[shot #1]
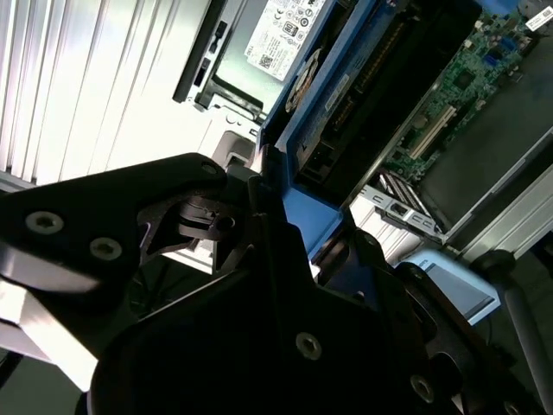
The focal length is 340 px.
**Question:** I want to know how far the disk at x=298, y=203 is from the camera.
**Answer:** 131 mm

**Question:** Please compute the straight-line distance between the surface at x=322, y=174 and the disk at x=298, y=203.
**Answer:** 15 mm

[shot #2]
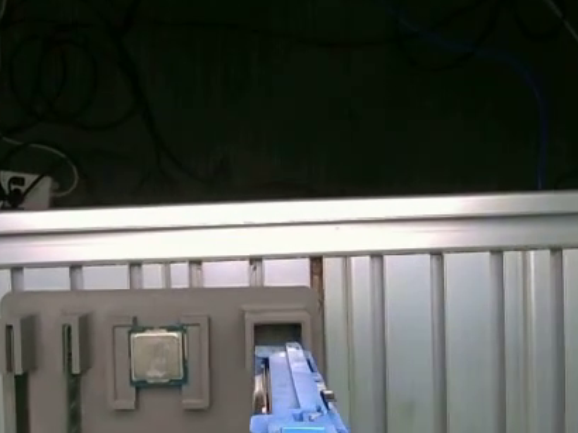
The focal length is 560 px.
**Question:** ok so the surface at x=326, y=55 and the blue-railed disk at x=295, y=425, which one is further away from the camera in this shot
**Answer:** The surface at x=326, y=55

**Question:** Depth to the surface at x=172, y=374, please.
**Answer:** 339 mm

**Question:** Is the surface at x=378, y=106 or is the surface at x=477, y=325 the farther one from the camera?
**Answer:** The surface at x=378, y=106

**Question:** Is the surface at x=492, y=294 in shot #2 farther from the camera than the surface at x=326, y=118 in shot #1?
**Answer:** Yep

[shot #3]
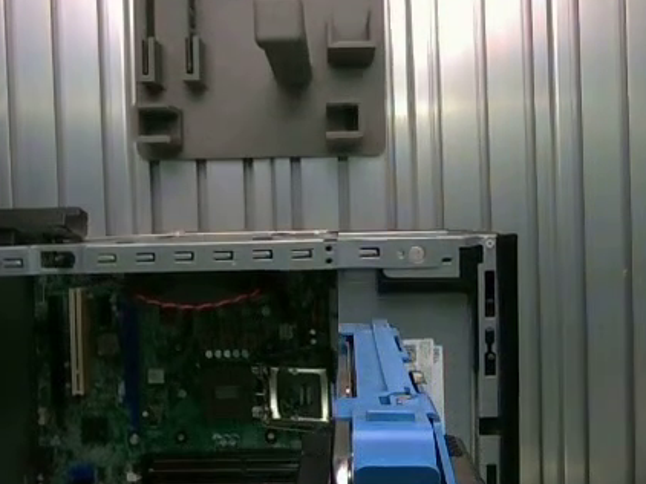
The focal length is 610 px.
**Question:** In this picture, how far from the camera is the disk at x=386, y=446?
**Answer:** 125 mm

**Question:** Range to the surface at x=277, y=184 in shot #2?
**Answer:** 1202 mm

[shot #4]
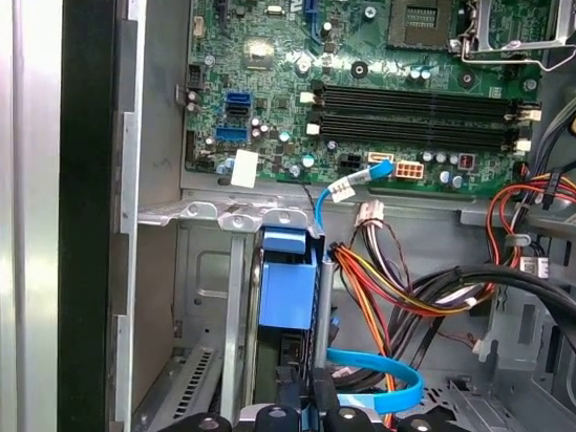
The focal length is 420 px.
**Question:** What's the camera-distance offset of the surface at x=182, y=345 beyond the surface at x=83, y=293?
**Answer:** 176 mm

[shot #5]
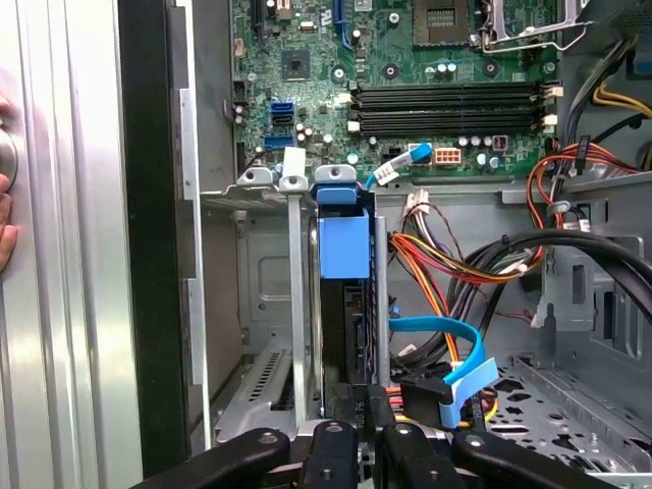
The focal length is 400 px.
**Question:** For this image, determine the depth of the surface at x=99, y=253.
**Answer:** 339 mm

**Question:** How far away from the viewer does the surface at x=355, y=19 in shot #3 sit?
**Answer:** 498 mm

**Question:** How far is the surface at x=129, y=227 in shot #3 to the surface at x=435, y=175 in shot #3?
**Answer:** 263 mm

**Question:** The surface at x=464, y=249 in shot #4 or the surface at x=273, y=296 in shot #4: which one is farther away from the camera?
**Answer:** The surface at x=464, y=249 in shot #4

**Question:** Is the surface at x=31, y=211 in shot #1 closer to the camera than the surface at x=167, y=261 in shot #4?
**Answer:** Yep

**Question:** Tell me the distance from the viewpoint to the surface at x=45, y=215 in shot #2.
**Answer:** 359 mm

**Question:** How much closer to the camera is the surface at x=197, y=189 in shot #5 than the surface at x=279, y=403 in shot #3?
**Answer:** 334 mm

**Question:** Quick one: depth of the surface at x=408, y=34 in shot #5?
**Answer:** 304 mm

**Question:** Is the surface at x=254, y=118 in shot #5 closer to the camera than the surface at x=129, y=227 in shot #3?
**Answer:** Yep

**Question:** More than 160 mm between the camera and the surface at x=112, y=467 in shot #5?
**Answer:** Yep

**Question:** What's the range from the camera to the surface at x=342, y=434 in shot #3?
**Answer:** 144 mm

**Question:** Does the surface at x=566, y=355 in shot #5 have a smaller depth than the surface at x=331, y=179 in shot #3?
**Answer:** Yep

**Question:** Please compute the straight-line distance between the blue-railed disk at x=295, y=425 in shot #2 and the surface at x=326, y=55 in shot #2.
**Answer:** 1163 mm

